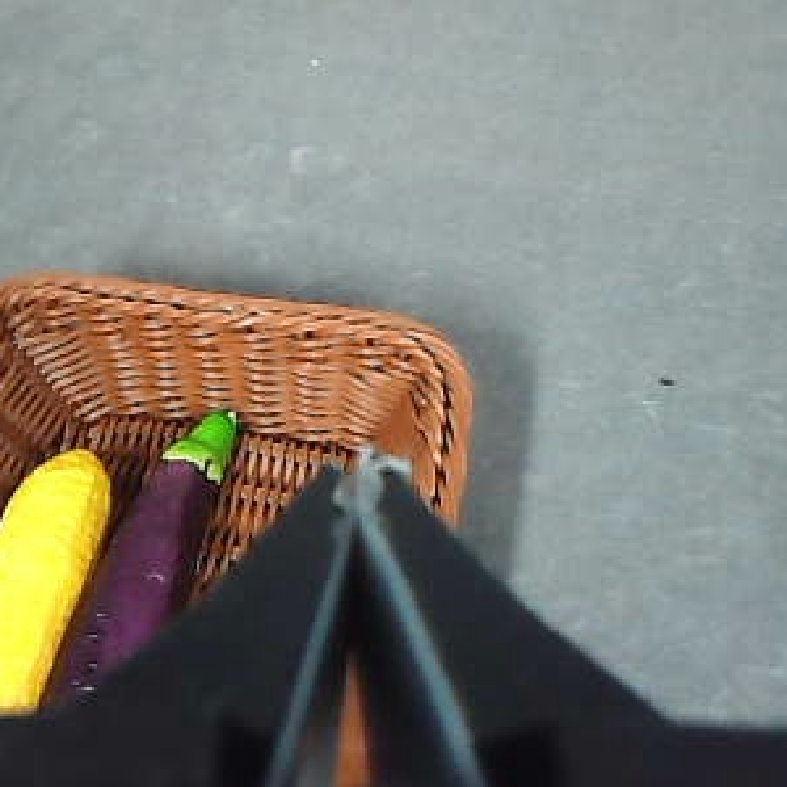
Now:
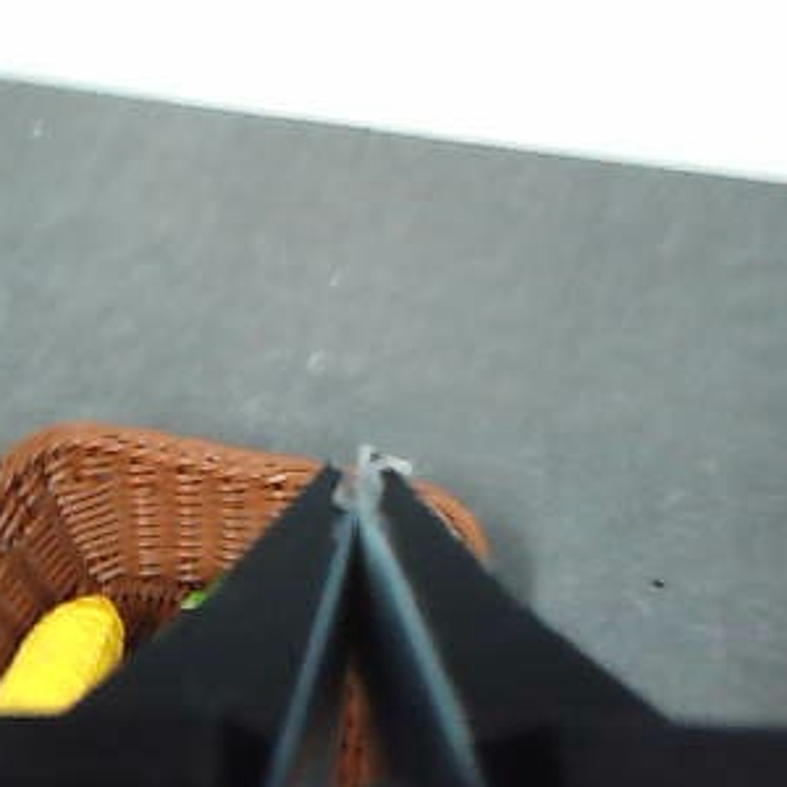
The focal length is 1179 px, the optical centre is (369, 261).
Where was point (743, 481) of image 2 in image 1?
[764, 258]
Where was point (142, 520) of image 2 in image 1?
[119, 364]
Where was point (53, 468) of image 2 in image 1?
[17, 321]
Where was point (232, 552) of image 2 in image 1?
[215, 393]
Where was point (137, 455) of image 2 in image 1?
[101, 304]
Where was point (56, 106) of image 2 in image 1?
out of view
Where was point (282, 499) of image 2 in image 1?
[257, 342]
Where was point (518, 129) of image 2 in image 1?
out of view
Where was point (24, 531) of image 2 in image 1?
out of view
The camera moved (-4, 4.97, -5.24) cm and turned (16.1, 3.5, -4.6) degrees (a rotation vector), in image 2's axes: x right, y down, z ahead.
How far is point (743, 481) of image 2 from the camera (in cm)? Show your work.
Same point in image 1: (764, 258)
Lens distortion: small
With the camera's turn undone = (764, 258) rotated by (-16.1, -3.5, 4.6) degrees = (686, 625)
Shift in y = 625 - 481 = 144 px
Pixels from centre = 625 - 261 = 364 px
Depth = (focal length * move down - pixels from centre * move ahead) / shift = (1179 * 4.97 - 364 * (-5.24)) / 144 = (5859.63 - (-1907.36)) / 144 = 7766.99 / 144 = 53.9 cm
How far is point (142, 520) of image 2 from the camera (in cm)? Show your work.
Same point in image 1: (119, 364)
Lens distortion: small
With the camera's turn undone = (119, 364) rotated by (-16.1, -3.5, 4.6) degrees = (1, 694)
Shift in y = 694 - 520 = 174 px
Pixels from centre = 694 - 261 = 433 px
Depth = (focal length * move down - pixels from centre * move ahead) / shift = (1179 * 4.97 - 433 * (-5.24)) / 174 = (5859.63 - (-2268.92)) / 174 = 8128.55 / 174 = 46.7 cm
